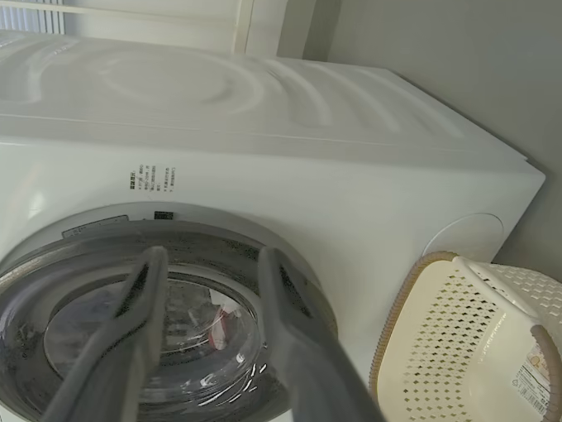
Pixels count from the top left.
Question: Between the surface at [381, 178] and the surface at [110, 58], what's the distance, in cm? Just the number.
Answer: 44.8

Question: I need to know which is nearer the camera, the surface at [381, 178] or the surface at [546, 206].
Answer: surface at [381, 178]

Question: Between the surface at [75, 281] and the surface at [134, 1], which is nearer the lens?
Answer: surface at [75, 281]

Question: Tell me the distance between the camera and the surface at [320, 18]. Use cm. Just the number.
Answer: 111.4

Question: Not the pixel distance, the real one: how far is the surface at [134, 1] from the surface at [546, 206], in cm? Just the number.
Answer: 113.0

Question: What's the distance from my viewpoint to the surface at [110, 58], in cm? Just the number.
Answer: 61.0

Question: what depth is the surface at [15, 275] at
Use cm. Just the number.
Answer: 38.2

